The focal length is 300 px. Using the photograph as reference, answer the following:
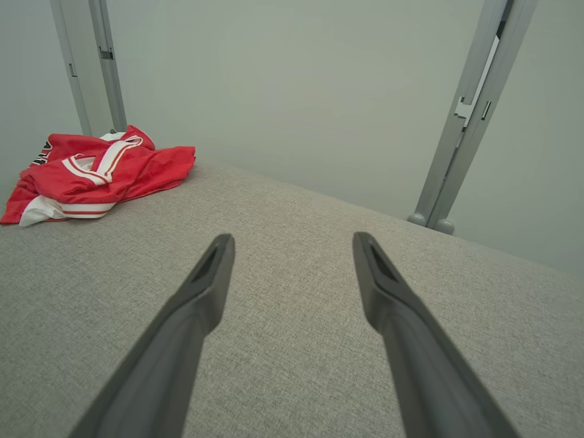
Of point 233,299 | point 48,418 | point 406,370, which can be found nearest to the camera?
point 406,370

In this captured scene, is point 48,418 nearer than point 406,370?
No

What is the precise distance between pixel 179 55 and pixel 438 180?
66.5cm

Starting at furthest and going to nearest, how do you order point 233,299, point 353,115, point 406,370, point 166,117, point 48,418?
point 166,117 > point 353,115 > point 233,299 > point 48,418 > point 406,370

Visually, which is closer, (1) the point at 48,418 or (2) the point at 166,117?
(1) the point at 48,418

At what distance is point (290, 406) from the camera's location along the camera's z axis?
0.179 meters

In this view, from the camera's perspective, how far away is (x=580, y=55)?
428mm

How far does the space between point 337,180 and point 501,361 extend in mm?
521

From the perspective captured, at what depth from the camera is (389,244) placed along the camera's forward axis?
0.333 meters

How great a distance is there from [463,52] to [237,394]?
58.5cm

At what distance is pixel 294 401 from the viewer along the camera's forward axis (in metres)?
0.181

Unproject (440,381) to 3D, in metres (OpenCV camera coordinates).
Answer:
(0.030, 0.033, 0.061)

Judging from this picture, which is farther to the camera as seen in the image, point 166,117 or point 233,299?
point 166,117

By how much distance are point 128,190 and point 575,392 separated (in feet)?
1.479

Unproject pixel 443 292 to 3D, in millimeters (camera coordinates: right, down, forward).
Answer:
(136, 67, 274)

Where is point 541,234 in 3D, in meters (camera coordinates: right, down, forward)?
(0.477, 0.030, 0.576)

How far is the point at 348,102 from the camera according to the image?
61.2 cm

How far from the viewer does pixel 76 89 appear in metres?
0.747

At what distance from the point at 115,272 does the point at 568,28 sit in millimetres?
662

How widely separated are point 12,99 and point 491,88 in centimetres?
96.1

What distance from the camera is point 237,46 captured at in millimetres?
650

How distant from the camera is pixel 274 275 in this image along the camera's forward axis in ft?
0.879

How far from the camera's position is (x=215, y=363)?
19.6cm
